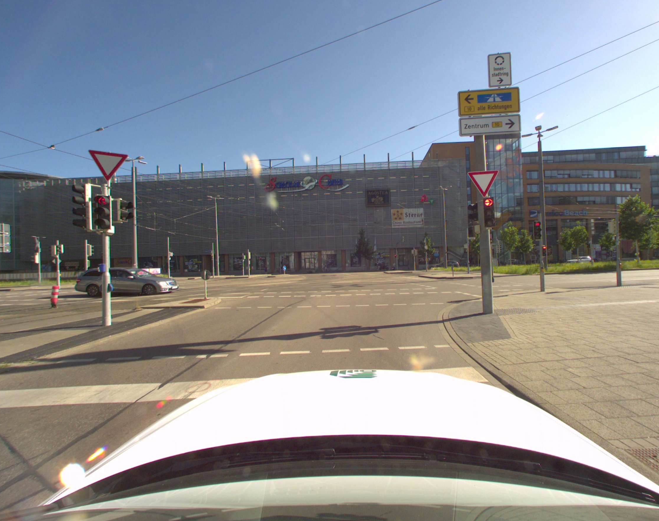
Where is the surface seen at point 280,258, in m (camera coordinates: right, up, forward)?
(-10.81, 0.49, 65.19)

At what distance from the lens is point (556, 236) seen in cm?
6303

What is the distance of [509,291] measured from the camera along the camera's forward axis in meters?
13.0

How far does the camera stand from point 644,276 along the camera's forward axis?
16.7 meters

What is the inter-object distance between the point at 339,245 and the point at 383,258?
32.8 ft

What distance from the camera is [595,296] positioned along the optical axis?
9.33 meters

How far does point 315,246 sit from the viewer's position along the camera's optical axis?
63.7 meters

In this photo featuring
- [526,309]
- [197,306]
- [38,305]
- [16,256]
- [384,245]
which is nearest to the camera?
[526,309]

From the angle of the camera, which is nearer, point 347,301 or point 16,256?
point 347,301

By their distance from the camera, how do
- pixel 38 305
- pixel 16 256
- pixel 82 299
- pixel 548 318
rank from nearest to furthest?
pixel 548 318
pixel 38 305
pixel 82 299
pixel 16 256

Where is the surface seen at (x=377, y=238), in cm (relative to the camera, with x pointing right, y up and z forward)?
(1066, 484, 6186)

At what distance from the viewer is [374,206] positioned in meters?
61.7

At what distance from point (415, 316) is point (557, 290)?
891 centimetres

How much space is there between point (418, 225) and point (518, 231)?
863 inches

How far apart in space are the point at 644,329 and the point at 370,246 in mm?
47843

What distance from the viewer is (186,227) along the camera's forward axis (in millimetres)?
67642

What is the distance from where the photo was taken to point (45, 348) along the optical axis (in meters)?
5.64

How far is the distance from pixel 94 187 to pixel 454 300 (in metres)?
11.7

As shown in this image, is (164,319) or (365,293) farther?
(365,293)

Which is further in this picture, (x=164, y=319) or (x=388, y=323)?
(x=164, y=319)

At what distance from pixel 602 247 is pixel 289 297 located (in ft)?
275

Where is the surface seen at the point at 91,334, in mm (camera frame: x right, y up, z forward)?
(-5226, -1603, 6710)

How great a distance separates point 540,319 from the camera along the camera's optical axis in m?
6.35
